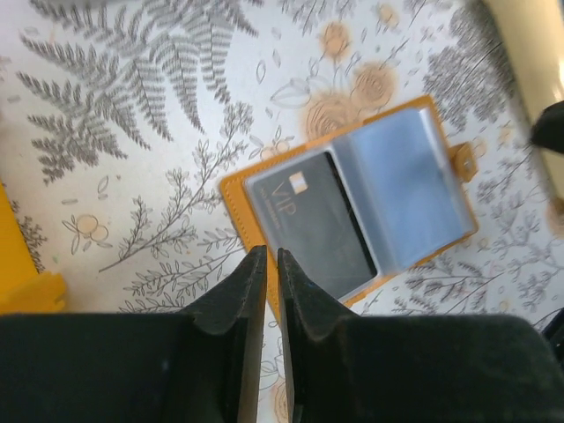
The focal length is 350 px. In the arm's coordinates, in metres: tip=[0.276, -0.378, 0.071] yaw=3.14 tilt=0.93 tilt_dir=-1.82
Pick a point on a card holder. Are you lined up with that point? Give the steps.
Card holder: at (394, 167)
Spot straight below the gripper: (271, 256)
Gap right in the image: about 0.095 m
Gap up in the image: about 0.049 m
Image right, in the arm's axes = (cos(yaw), sin(yaw)) = (cos(3.14), sin(3.14)) = (-1.000, 0.002)
Image up, in the arm's axes = (-sin(yaw), cos(yaw)) = (-0.002, -1.000)
Move = gap right * image right + gap up * image up = 0.095 * (-1.000, 0.002) + 0.049 * (-0.002, -1.000) = (-0.095, -0.049) m
Target = tip + move = (0.276, -0.378) + (-0.095, -0.049) = (0.181, -0.427) m
Distance to move = sqrt((-0.095)^2 + (-0.049)^2) = 0.107 m
Lined up (within 0.02 m)? 0.107 >= 0.02, so no
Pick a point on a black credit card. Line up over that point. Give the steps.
Black credit card: at (300, 203)
Spot straight below the gripper: (271, 256)
Gap right in the image: about 0.033 m
Gap up in the image: about 0.026 m
Image right, in the arm's axes = (cos(yaw), sin(yaw)) = (cos(3.14), sin(3.14)) = (-1.000, 0.002)
Image up, in the arm's axes = (-sin(yaw), cos(yaw)) = (-0.002, -1.000)
Move = gap right * image right + gap up * image up = 0.033 * (-1.000, 0.002) + 0.026 * (-0.002, -1.000) = (-0.033, -0.026) m
Target = tip + move = (0.276, -0.378) + (-0.033, -0.026) = (0.243, -0.404) m
Distance to move = sqrt((-0.033)^2 + (-0.026)^2) = 0.042 m
Already lined up (within 0.02 m)? 0.042 >= 0.02, so no
